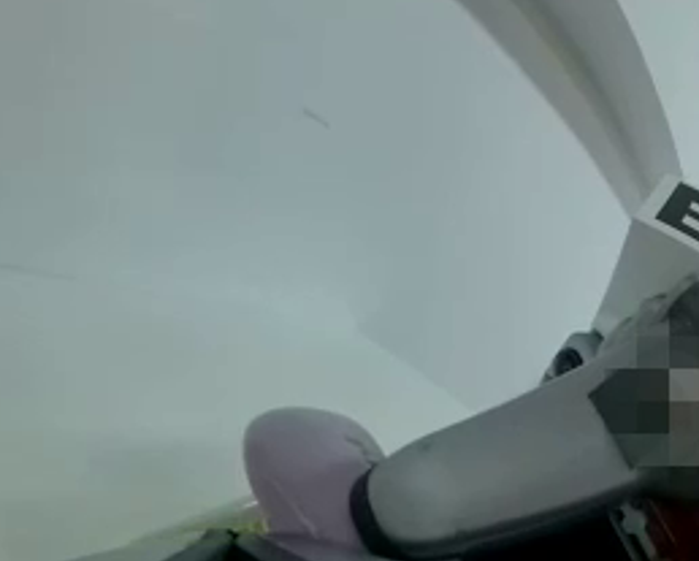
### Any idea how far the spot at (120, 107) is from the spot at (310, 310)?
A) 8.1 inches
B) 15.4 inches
B

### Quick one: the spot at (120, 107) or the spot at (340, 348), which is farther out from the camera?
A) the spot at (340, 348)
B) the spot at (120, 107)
A

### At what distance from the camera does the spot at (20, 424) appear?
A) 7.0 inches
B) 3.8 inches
A

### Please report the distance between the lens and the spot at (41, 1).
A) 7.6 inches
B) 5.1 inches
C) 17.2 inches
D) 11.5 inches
D

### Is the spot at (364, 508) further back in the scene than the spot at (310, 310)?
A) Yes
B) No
B

